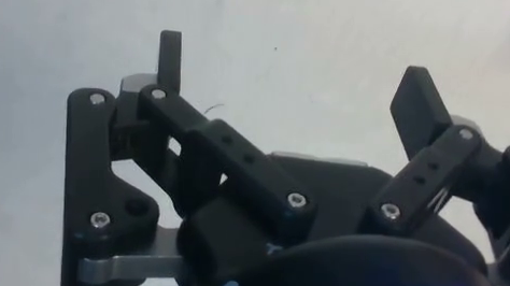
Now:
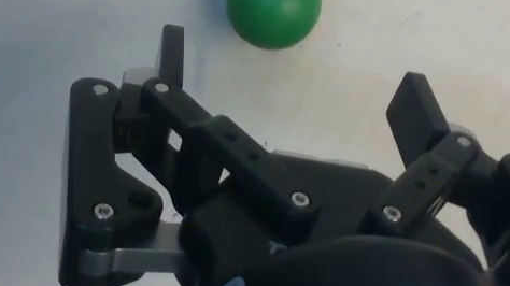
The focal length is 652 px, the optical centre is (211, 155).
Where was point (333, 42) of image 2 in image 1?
out of view
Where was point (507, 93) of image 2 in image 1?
[466, 0]
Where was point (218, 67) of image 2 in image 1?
out of view
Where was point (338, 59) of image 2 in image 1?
out of view
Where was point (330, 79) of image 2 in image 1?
out of view
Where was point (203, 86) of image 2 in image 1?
[227, 3]
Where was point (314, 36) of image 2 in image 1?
out of view
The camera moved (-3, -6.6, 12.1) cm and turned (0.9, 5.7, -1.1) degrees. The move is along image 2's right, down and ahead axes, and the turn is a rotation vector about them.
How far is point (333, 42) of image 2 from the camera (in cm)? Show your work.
Match in image 1: out of view, so can't triangulate
Depth by eye ≈ 34.5 cm
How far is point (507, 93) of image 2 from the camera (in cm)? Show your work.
Match in image 1: (466, 0)
Lens distortion: small
Corrected for the turn = (466, 0) rotated by (-0.9, -5.7, 1.1) degrees = (396, 20)
Parallax in x = 396 − 507 = -111 px
Pixels from centre = 396 − 211 = 185 px
Depth = (focal length × move right − pixels from centre × move ahead) / parallax = (652 × (-3) − 185 × 12.1) / (-111) = (-1956 − 2238.5) / (-111) = -4194.5 / (-111) = 37.8 cm
